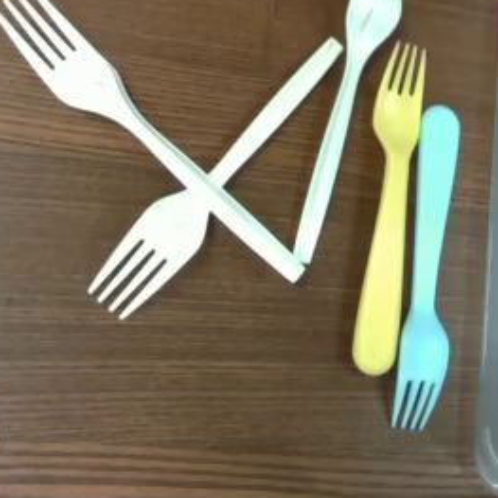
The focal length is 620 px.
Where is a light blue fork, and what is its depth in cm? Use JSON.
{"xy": [423, 339], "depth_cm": 28.6}
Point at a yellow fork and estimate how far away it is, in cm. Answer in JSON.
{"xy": [402, 88], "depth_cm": 31.1}
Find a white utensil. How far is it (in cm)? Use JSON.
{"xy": [377, 0], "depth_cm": 30.3}
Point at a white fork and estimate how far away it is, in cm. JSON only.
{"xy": [74, 69], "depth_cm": 26.6}
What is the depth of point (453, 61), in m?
0.327
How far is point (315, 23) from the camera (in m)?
0.307
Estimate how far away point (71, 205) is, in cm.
25.9
